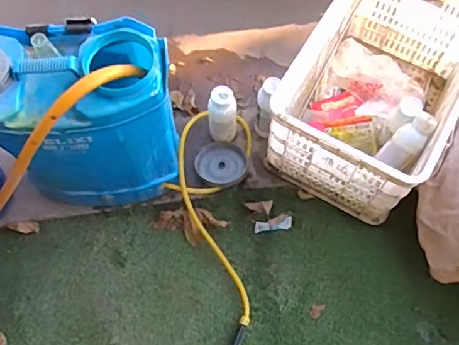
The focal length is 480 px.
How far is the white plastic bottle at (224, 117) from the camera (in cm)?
123.7
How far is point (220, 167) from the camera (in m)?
1.256
